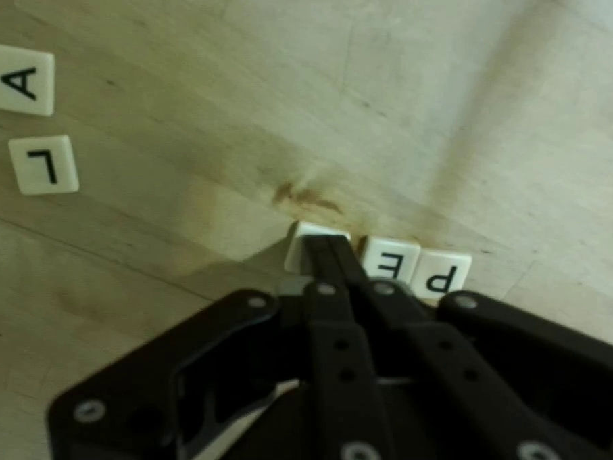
I'm about to grab the tile at <42, 154>. How wide is it?
2.0cm.
